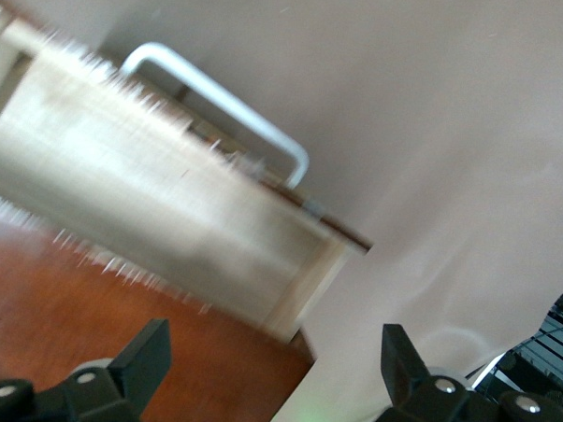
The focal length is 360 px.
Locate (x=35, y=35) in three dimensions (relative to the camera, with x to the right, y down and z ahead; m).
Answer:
(-0.164, -0.117, 0.242)

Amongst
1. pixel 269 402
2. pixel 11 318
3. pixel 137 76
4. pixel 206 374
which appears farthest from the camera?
pixel 137 76

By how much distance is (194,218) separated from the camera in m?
0.342

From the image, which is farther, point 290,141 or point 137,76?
point 290,141

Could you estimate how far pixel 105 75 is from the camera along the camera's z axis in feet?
0.828

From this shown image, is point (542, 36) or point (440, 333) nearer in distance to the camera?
point (542, 36)

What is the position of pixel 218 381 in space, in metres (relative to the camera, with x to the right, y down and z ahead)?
(-0.053, 0.143, 0.299)

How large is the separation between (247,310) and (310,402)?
316 millimetres

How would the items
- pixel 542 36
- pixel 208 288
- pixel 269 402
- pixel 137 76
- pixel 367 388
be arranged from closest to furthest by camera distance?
pixel 269 402
pixel 208 288
pixel 137 76
pixel 542 36
pixel 367 388

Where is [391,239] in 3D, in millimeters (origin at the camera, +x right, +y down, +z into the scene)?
(165, 43, 543)

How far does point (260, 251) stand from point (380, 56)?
0.985 ft

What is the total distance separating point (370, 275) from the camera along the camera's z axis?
0.552 metres

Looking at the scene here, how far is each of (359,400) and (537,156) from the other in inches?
19.45

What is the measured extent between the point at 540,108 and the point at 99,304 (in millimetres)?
629

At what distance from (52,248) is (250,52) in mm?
310

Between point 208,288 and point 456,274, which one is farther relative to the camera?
point 456,274

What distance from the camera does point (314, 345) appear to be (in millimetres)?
564

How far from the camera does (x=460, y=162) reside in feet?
1.755

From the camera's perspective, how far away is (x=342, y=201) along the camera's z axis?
20.08 inches

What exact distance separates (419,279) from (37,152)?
528 millimetres

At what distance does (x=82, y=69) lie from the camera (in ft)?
0.960

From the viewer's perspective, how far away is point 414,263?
0.564m

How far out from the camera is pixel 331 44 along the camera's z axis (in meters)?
0.451
